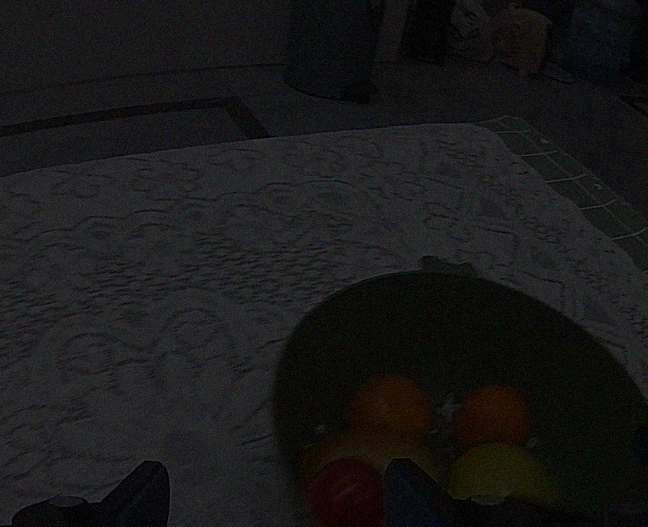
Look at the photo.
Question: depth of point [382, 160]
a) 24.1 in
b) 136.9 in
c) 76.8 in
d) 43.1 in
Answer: a

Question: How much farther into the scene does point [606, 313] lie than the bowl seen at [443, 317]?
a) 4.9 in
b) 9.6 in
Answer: a

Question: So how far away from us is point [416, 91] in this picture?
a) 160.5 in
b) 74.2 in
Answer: b

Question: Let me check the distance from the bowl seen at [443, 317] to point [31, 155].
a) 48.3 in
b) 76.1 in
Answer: a

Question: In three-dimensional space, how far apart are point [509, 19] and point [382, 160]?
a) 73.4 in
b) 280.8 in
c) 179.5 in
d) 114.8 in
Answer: a

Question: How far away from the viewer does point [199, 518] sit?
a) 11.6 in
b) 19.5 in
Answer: a

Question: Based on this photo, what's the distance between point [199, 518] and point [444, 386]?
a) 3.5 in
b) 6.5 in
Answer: b

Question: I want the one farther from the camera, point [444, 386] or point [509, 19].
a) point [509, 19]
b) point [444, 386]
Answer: a

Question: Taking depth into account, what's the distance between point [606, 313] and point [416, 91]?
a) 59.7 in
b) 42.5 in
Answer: a

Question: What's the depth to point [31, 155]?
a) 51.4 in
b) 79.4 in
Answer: a

